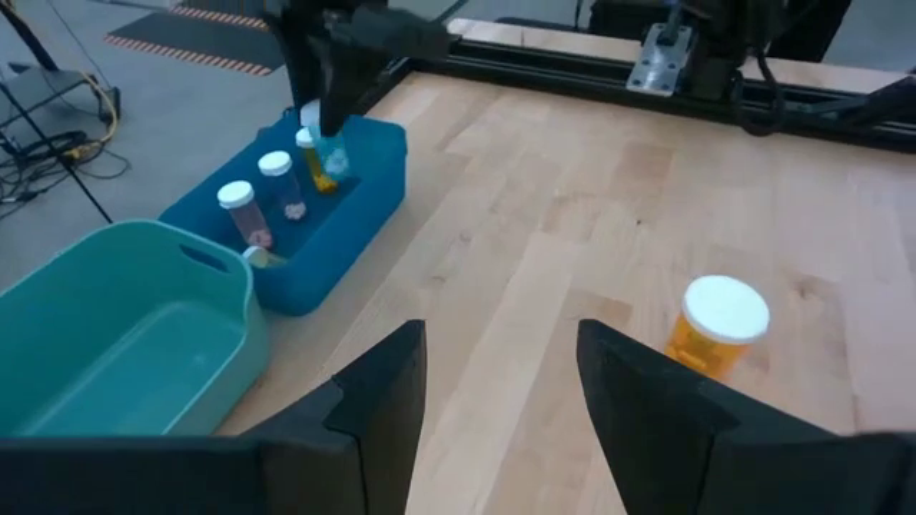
<question>If objects are stored in an array ordered by image column, with index 0 at the left, which gets index 0: the white cap at (726, 312) or the bottle at (275, 165)?</question>
<answer>the bottle</answer>
<question>If the gripper pulled the white cap at (726, 312) sideways toward itself, which way would the white cap at (726, 312) slide, right or left, from the camera's view?</question>
<answer>left</answer>
